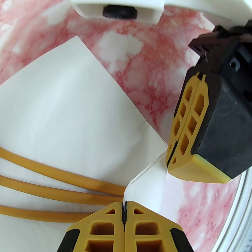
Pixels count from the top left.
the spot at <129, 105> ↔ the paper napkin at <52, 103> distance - 6 cm
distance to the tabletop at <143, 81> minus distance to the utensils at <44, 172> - 4 cm
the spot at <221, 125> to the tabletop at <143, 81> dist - 9 cm
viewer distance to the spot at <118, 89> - 14 cm
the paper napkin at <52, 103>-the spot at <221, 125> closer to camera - the spot at <221, 125>
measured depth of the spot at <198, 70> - 8 cm
